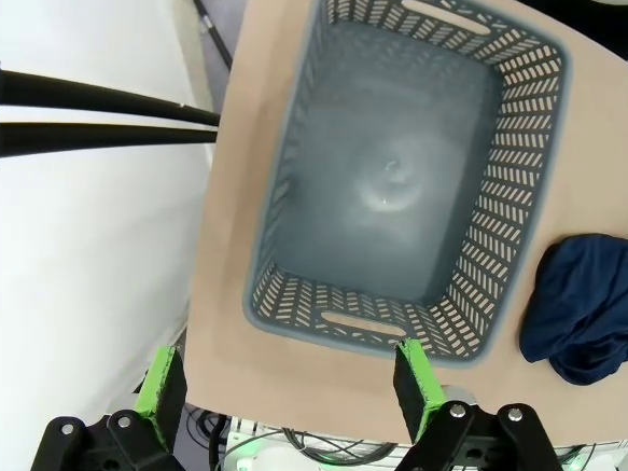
<question>Can you estimate how far the spot at x=373, y=14 is from the spot at x=209, y=98 in inches?</question>
<answer>roughly 39.9 inches</answer>
<question>the spot at x=472, y=337 or the spot at x=494, y=412 nearer to camera</question>
<answer>It looks like the spot at x=472, y=337 is nearer.</answer>
<question>Can you estimate how far the spot at x=4, y=324 is from the spot at x=494, y=412 in inches?</question>
<answer>Just about 27.5 inches.</answer>
<question>Depth reading at the spot at x=373, y=14 in inches?</question>
<answer>That's 13.3 inches.</answer>
<question>How much distance lies between the spot at x=250, y=349 and the spot at x=472, y=337, point to point in inches?</question>
<answer>Looks like 10.3 inches.</answer>
<question>what depth is the spot at x=209, y=98 at
Give it in inches.</question>
<answer>The camera is 48.5 inches from the spot at x=209, y=98.</answer>
